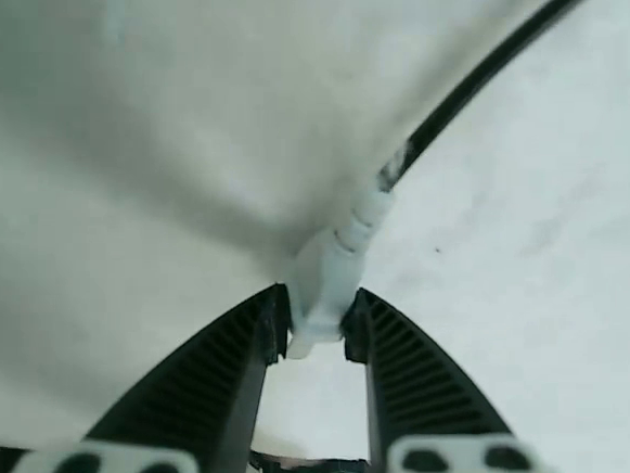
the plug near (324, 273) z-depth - 12.0 cm
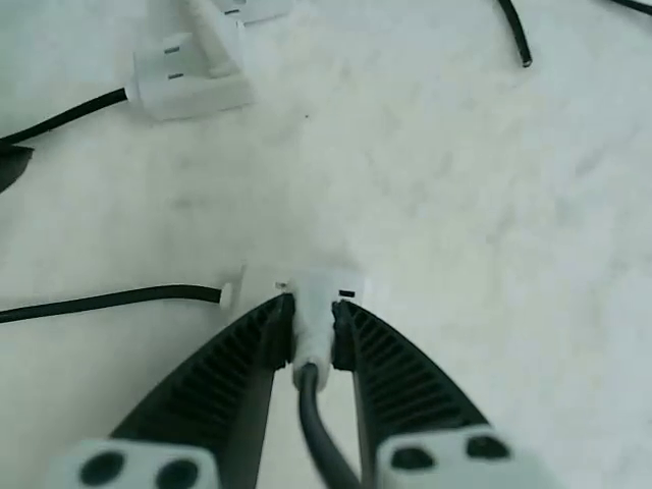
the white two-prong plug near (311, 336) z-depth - 12.0 cm
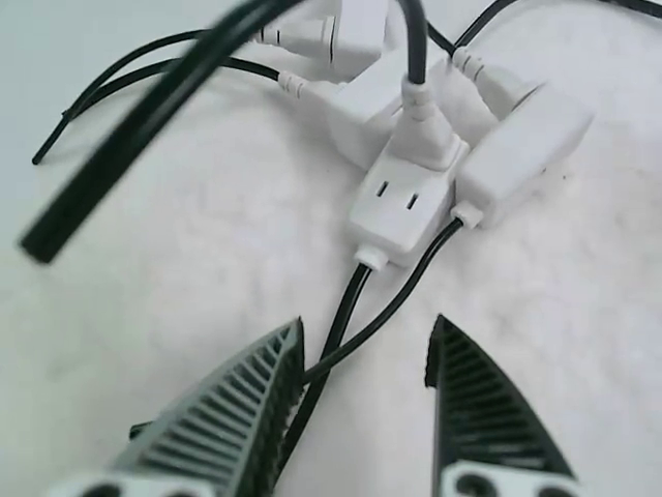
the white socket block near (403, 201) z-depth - 14.7 cm
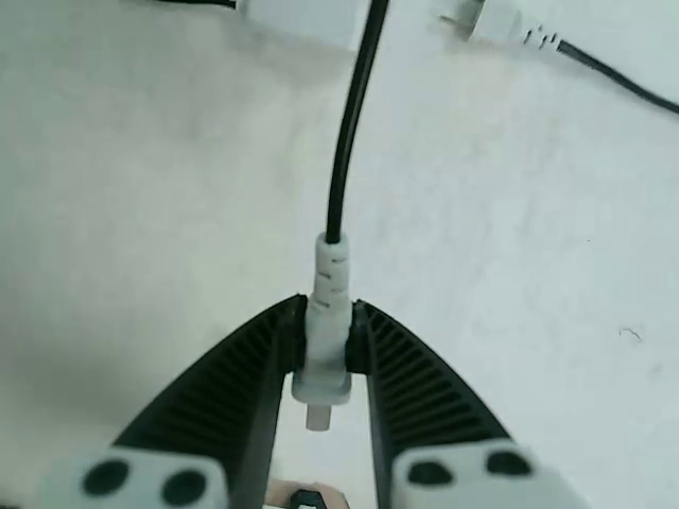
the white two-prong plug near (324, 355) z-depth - 12.5 cm
